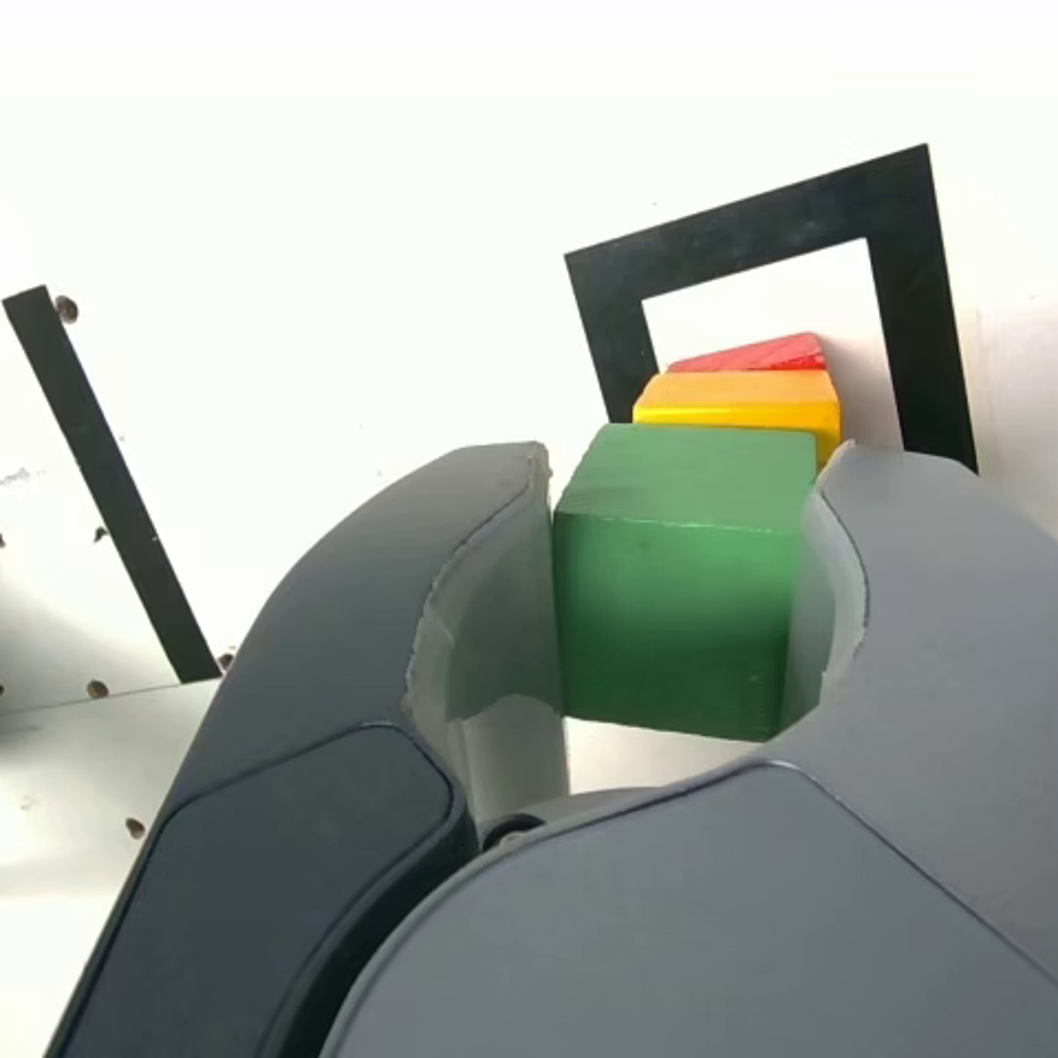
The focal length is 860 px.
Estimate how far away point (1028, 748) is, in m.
0.06
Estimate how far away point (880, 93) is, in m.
0.21
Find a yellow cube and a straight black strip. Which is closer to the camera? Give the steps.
Yellow cube: pixel (776, 408), depth ~ 16.7 cm
Straight black strip: pixel (31, 314), depth ~ 28.8 cm
Comparison: 16.7 < 28.8
Answer: yellow cube
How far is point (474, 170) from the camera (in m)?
0.24
